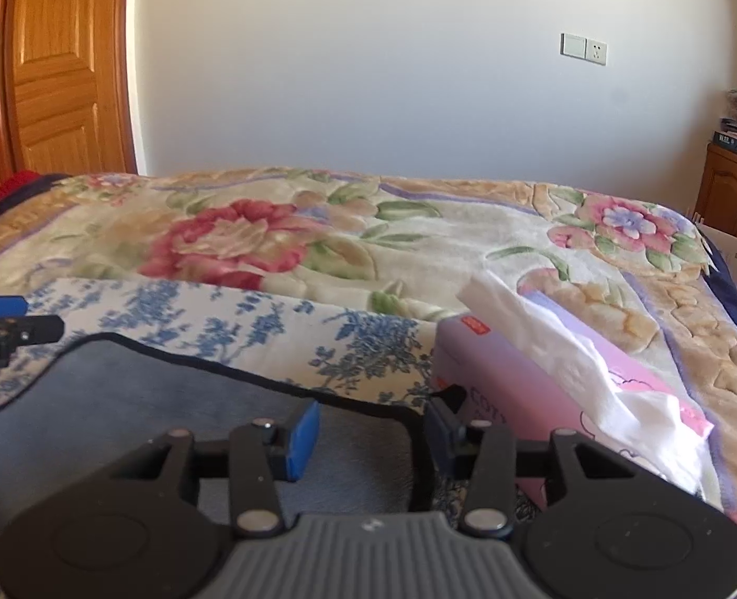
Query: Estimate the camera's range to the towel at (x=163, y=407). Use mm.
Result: The z-distance from the camera to the towel at (x=163, y=407) is 207 mm.
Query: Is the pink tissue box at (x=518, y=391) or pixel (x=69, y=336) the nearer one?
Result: The pink tissue box at (x=518, y=391) and pixel (x=69, y=336) differ in depth, and the closer of them is the pink tissue box at (x=518, y=391).
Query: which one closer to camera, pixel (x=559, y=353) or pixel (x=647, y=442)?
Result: Between pixel (x=647, y=442) and pixel (x=559, y=353), the nearer to the camera turns out to be pixel (x=647, y=442).
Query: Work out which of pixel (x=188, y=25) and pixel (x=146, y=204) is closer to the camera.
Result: Of pixel (x=146, y=204) and pixel (x=188, y=25), the one nearer the lens is pixel (x=146, y=204).
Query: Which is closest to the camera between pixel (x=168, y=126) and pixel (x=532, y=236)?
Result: Measured from the camera, the closer of pixel (x=168, y=126) and pixel (x=532, y=236) is pixel (x=532, y=236).
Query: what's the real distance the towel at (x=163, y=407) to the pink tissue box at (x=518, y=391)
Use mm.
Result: Straight-line distance, the towel at (x=163, y=407) to the pink tissue box at (x=518, y=391): 201 mm.
